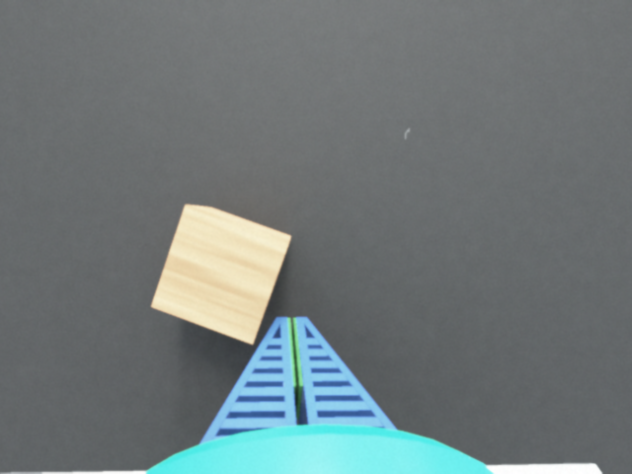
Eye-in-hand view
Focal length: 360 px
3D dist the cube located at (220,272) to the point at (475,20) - 11.9 cm
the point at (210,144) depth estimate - 12.4 cm
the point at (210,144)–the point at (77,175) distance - 5.1 cm
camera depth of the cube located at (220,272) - 9.7 cm
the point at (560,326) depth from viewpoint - 13.5 cm
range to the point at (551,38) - 12.9 cm
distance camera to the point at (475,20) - 12.7 cm
